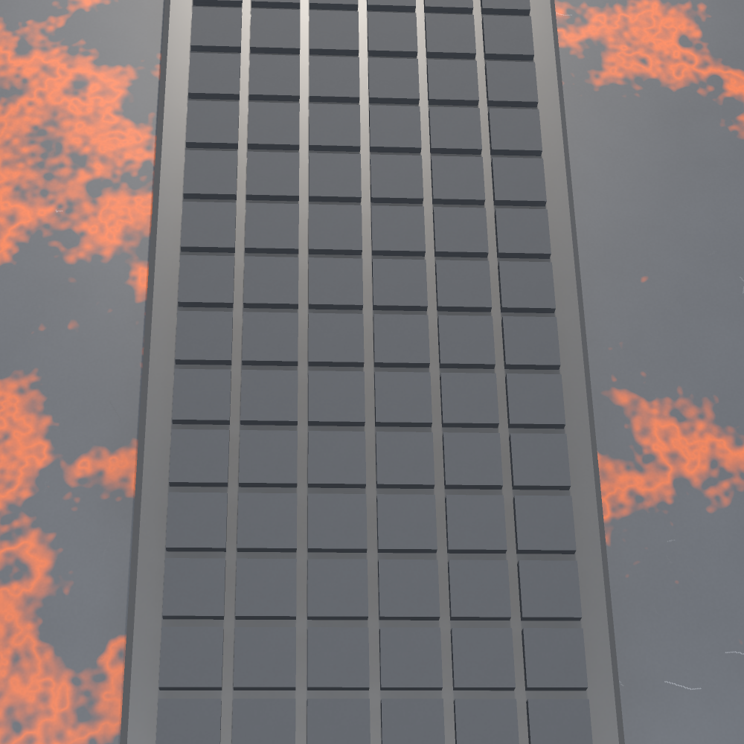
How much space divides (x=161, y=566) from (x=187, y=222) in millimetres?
108

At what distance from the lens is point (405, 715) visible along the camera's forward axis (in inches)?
15.22

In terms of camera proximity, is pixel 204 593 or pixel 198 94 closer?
pixel 204 593

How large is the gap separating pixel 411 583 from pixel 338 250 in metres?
0.106

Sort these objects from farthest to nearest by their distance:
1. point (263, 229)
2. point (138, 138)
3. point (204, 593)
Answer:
1. point (138, 138)
2. point (263, 229)
3. point (204, 593)

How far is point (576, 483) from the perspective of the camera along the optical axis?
423mm

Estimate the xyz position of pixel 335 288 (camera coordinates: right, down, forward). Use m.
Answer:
(-0.011, -0.025, 0.444)

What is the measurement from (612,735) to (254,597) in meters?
0.100

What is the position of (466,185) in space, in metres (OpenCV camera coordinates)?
(0.029, -0.057, 0.464)

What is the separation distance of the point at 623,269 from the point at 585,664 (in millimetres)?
136

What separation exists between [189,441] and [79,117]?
131 mm

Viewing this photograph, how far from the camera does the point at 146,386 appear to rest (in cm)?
42.9

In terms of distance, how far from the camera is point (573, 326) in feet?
1.466

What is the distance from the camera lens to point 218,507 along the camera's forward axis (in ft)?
1.344

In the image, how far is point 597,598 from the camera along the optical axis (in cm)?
40.8

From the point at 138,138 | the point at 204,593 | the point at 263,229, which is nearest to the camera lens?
the point at 204,593

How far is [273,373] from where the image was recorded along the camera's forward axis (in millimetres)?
430

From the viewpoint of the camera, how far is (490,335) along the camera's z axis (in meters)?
0.440

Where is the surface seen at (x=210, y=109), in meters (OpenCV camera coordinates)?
(-0.051, -0.082, 0.471)

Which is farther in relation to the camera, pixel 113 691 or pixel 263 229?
pixel 263 229

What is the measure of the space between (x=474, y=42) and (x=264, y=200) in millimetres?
91

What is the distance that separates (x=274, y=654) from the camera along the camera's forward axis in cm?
39.2

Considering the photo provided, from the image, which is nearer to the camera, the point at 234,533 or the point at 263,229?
the point at 234,533
